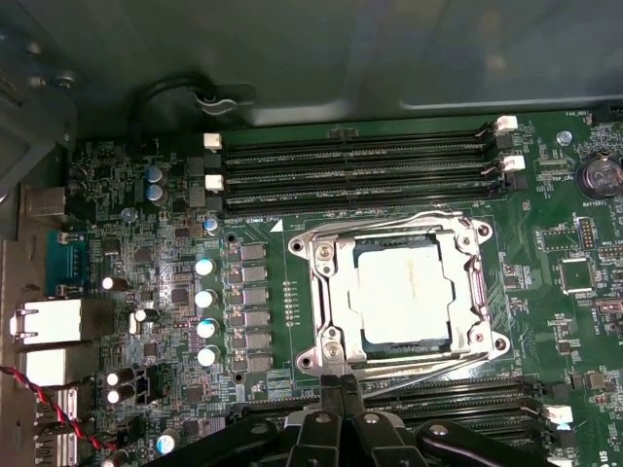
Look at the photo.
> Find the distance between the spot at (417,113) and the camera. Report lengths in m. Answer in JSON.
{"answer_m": 0.200}
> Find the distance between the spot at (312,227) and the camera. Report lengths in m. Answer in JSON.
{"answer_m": 0.191}
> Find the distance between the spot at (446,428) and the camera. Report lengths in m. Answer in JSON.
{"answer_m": 0.103}
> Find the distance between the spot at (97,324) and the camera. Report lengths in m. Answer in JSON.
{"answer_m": 0.168}
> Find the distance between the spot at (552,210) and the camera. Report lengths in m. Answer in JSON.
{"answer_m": 0.197}
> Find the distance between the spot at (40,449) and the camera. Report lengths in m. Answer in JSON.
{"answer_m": 0.157}
